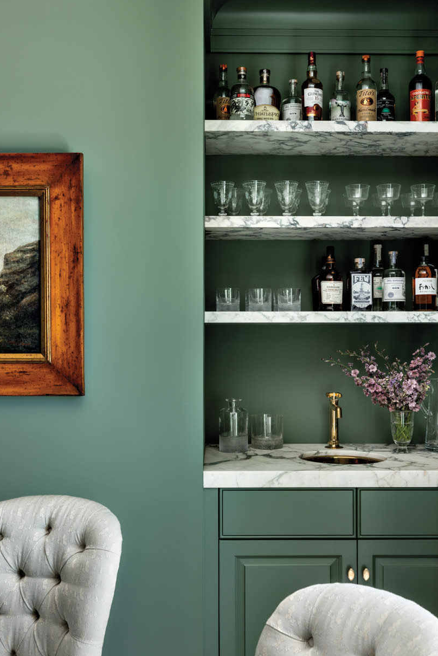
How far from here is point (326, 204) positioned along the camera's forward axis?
7.52 feet

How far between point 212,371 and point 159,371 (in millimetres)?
540

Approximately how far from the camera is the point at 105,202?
6.68 ft

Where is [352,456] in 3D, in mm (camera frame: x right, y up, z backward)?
(530, -511, -2344)

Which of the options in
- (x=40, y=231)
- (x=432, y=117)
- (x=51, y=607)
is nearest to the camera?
(x=51, y=607)

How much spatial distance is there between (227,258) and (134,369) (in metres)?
0.76

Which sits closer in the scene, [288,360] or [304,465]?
[304,465]

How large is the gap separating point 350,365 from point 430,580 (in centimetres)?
89

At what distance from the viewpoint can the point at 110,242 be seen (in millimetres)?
2036

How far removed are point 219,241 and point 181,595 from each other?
1.39 m

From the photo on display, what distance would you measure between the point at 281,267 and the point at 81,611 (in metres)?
1.60

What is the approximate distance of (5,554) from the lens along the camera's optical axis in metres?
1.54

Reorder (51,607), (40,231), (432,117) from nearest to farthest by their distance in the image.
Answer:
(51,607)
(40,231)
(432,117)

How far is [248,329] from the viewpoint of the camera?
2552 millimetres

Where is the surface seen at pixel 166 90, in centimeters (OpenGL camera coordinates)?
(-18, 82, -204)

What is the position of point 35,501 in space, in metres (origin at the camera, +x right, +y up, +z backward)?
(-0.48, -0.46, -1.59)

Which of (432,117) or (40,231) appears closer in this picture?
(40,231)

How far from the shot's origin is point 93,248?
203cm

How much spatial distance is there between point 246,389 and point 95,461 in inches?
30.1

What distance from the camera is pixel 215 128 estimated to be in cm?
218

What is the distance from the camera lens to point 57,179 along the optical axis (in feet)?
6.54

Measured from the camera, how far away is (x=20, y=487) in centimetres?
204

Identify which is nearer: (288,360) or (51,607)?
(51,607)
